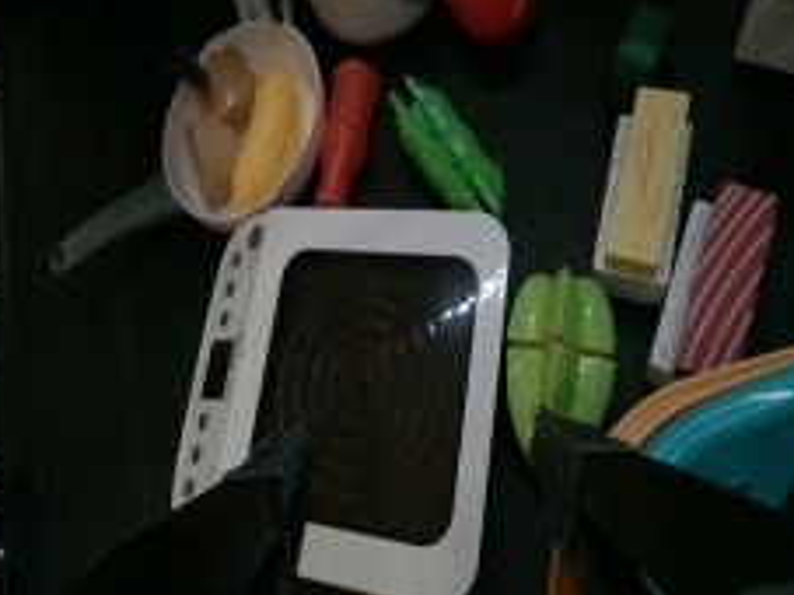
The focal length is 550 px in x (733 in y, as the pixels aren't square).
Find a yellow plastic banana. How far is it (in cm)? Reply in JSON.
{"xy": [274, 106], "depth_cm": 37.5}
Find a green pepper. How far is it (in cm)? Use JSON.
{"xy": [487, 176], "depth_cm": 31.3}
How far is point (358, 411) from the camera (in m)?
0.296
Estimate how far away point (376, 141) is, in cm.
37.0
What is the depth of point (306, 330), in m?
0.319
